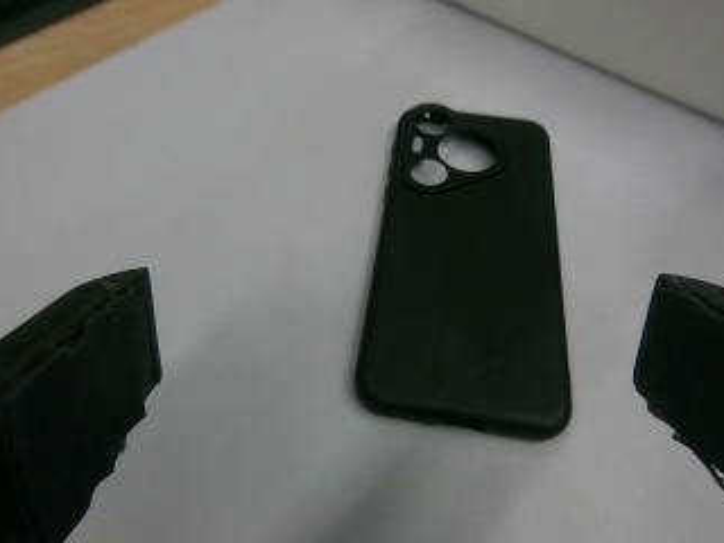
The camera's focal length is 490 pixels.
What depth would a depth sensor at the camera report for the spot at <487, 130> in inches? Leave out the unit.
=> 9.7
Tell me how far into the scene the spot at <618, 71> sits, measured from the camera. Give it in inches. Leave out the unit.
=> 11.2
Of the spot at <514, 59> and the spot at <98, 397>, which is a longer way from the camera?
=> spot at <514, 59>
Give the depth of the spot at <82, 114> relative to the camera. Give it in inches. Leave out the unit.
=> 10.4
